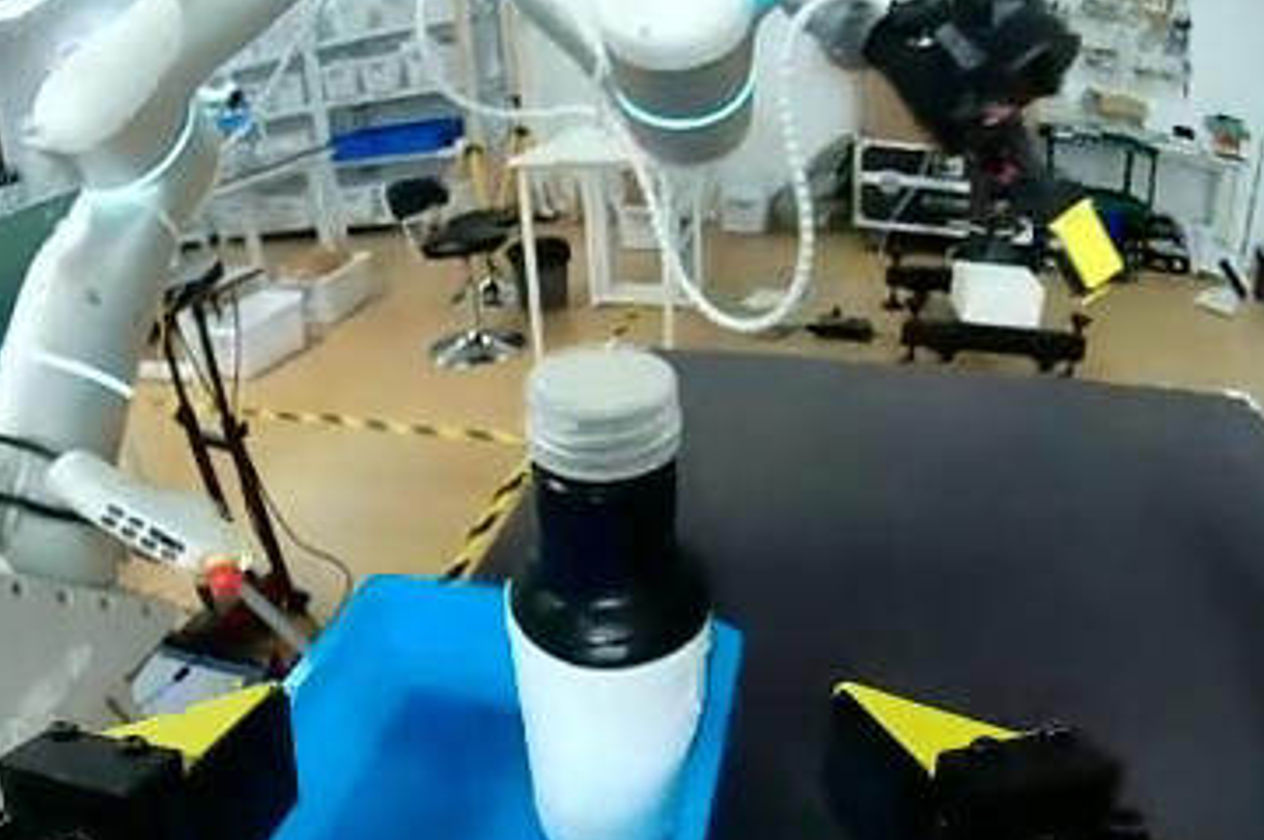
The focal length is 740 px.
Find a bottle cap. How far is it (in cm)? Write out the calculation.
Pixel: (621, 442)
Edges: (526, 414), (677, 414)
Size in the image = 677 - 526 = 151 px
Actual size ≈ 3.6 cm
Depth = focal length * actual size / size in the image = 740 * 3.6 / 151 = 17.6 cm
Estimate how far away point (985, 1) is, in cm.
180.0
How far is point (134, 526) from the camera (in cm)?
43.5
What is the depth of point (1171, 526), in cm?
40.5
